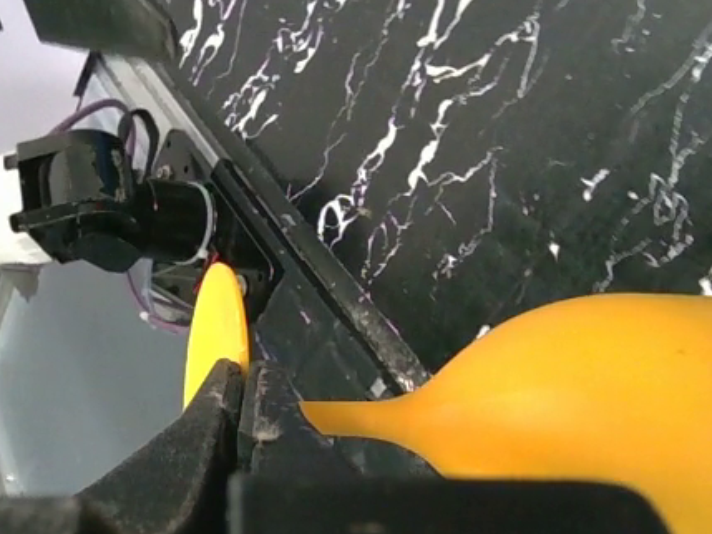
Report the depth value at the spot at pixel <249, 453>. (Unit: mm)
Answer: Its depth is about 92 mm.
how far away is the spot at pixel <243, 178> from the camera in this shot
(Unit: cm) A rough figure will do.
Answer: Approximately 54 cm.
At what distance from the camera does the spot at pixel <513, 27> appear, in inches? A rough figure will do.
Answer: Depth: 15 in.
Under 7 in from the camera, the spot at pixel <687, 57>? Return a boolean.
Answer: False
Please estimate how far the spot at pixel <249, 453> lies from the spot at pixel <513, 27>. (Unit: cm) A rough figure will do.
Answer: Around 34 cm, point to point.
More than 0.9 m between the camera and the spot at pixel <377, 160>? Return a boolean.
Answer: False
